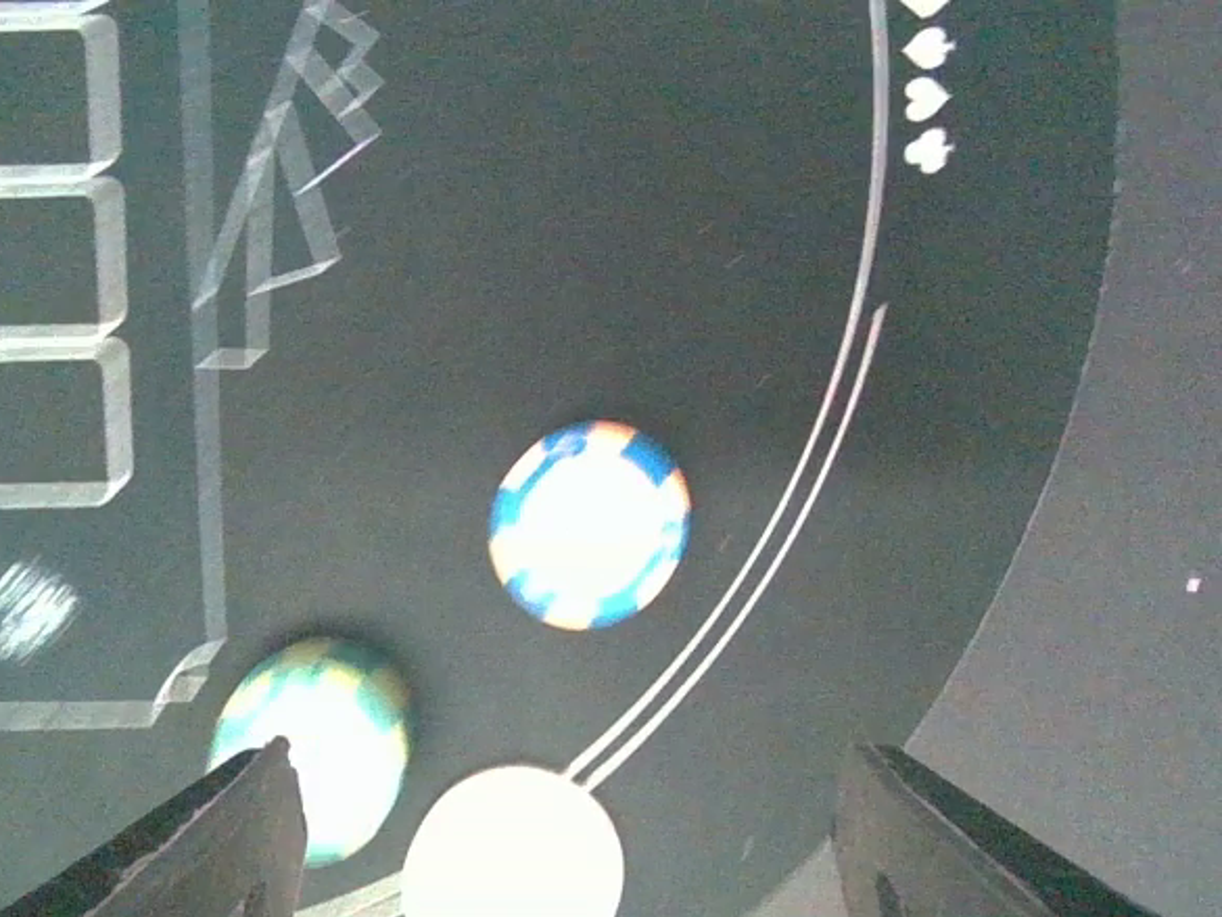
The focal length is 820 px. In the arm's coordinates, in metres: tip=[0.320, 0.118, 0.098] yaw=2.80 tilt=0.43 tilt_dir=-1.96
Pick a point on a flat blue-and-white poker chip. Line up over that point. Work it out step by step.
Flat blue-and-white poker chip: pixel (590, 525)
Going straight down, the gripper lands at: (558, 647)
Gap right in the picture ≈ 0.006 m
Gap up in the picture ≈ 0.028 m
Picture right, in the arm's axes = (cos(yaw), sin(yaw)) = (cos(2.80), sin(2.80)) = (-0.942, 0.335)
Picture up, in the arm's axes = (-sin(yaw), cos(yaw)) = (-0.335, -0.942)
Move = gap right × picture right + gap up × picture up = 0.006 × (-0.942, 0.335) + 0.028 × (-0.335, -0.942) = (-0.015, -0.024) m
Target = tip + move = (0.320, 0.118) + (-0.015, -0.024) = (0.305, 0.094) m
Distance to move = √((-0.015)² + (-0.024)²) = 0.028 m
Lined up before moving (within 0.02 m)? 0.028 ≥ 0.02, so no
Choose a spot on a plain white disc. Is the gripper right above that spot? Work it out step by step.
Plain white disc: pixel (512, 878)
Going straight down, the gripper lands at: (558, 647)
Gap right in the picture ≈ -0.010 m
Gap up in the picture ≈ -0.051 m
Picture right, in the arm's axes = (cos(yaw), sin(yaw)) = (cos(2.80), sin(2.80)) = (-0.942, 0.335)
Picture up, in the arm's axes = (-sin(yaw), cos(yaw)) = (-0.335, -0.942)
Move = gap right × picture right + gap up × picture up = -0.010 × (-0.942, 0.335) + (-0.051) × (-0.335, -0.942) = (0.027, 0.045) m
Target = tip + move = (0.320, 0.118) + (0.027, 0.045) = (0.347, 0.163) m
Distance to move = √(0.027² + 0.045²) = 0.052 m
Lined up (within 0.02 m)? 0.052 ≥ 0.02, so no
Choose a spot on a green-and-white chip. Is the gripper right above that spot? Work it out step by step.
Green-and-white chip: pixel (314, 742)
Going straight down, the gripper lands at: (558, 647)
Gap right in the picture ≈ -0.050 m
Gap up in the picture ≈ -0.017 m
Picture right, in the arm's axes = (cos(yaw), sin(yaw)) = (cos(2.80), sin(2.80)) = (-0.942, 0.335)
Picture up, in the arm's axes = (-sin(yaw), cos(yaw)) = (-0.335, -0.942)
Move = gap right × picture right + gap up × picture up = -0.050 × (-0.942, 0.335) + (-0.017) × (-0.335, -0.942) = (0.053, -0.001) m
Target = tip + move = (0.320, 0.118) + (0.053, -0.001) = (0.373, 0.117) m
Distance to move = √(0.053² + (-0.001)²) = 0.053 m
Lined up (within 0.02 m)? 0.053 ≥ 0.02, so no
